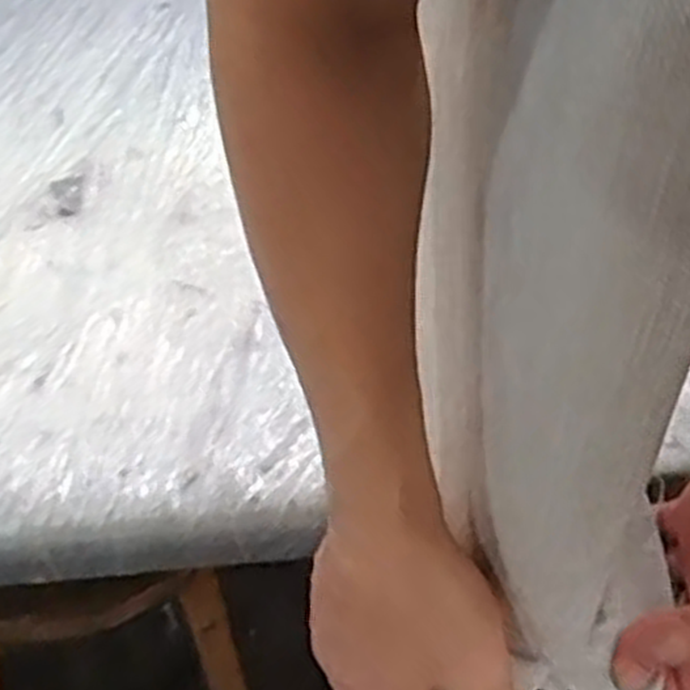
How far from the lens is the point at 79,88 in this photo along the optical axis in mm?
888

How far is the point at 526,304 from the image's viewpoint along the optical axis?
1.173 feet

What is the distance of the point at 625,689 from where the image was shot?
47.1 centimetres

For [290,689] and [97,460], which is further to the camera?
[290,689]

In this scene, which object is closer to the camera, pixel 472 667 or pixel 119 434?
pixel 472 667

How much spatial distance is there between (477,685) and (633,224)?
22.0 cm

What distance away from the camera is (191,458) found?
54.4 centimetres

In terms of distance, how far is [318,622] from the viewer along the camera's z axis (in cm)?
45.7

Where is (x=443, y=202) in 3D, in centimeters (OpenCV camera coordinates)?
(4.7, -6.8, 46.1)

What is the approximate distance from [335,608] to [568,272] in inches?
7.67

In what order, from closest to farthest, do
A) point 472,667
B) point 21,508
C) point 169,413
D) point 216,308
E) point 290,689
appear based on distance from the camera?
point 472,667, point 21,508, point 169,413, point 216,308, point 290,689

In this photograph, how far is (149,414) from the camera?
0.564 meters

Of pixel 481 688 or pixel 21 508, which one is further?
pixel 21 508

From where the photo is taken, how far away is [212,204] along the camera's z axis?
744 mm

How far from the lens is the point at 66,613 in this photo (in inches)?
26.91

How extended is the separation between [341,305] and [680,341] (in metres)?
0.131

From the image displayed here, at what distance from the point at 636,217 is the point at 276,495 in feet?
0.943

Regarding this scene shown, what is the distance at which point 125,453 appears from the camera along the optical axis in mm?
543

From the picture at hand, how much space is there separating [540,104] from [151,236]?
43.6cm

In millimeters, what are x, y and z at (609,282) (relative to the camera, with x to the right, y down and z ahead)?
(86, -21, 317)

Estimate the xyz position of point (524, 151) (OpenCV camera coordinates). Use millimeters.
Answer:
(65, -70, 345)

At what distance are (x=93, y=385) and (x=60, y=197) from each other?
21.6 cm

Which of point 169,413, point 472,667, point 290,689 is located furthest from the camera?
point 290,689
